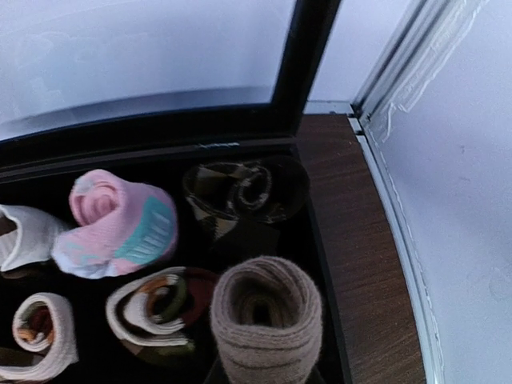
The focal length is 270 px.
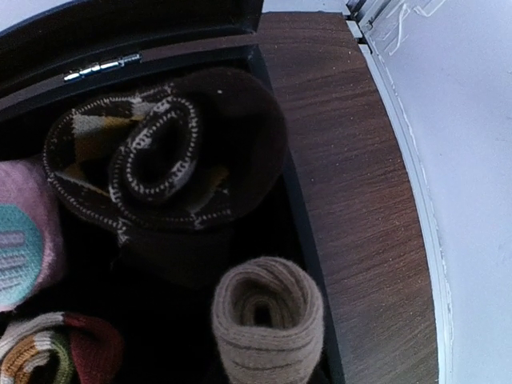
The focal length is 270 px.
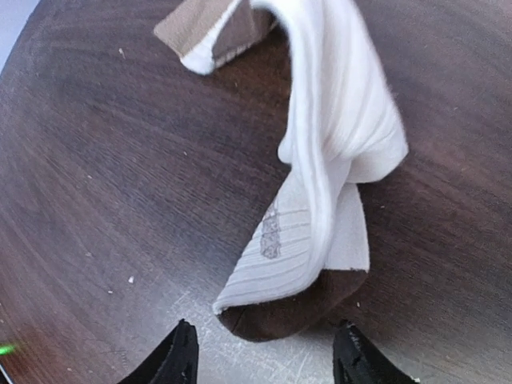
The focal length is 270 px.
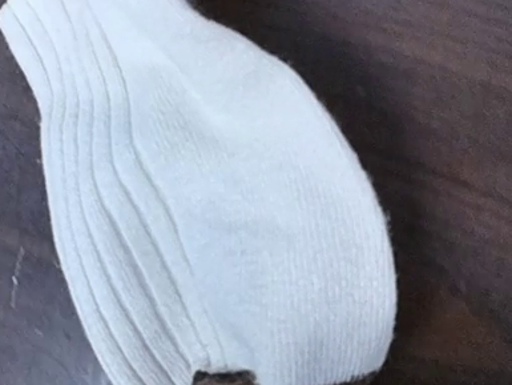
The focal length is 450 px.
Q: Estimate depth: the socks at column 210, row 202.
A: 90 mm.
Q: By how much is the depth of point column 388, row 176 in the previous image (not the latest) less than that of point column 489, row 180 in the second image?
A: 62 mm.
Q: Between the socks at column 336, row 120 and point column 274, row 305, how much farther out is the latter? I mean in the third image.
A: 40 mm.
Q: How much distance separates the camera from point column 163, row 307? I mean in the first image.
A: 134 mm.
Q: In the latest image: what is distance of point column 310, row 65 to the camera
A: 101 mm.
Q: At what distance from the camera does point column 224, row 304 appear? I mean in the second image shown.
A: 69 mm.
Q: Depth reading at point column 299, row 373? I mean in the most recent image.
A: 77 mm.
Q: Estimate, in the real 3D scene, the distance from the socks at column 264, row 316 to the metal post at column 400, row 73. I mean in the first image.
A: 321 mm.
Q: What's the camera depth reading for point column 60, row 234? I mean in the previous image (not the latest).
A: 157 mm.
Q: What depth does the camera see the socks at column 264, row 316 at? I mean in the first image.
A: 83 mm.
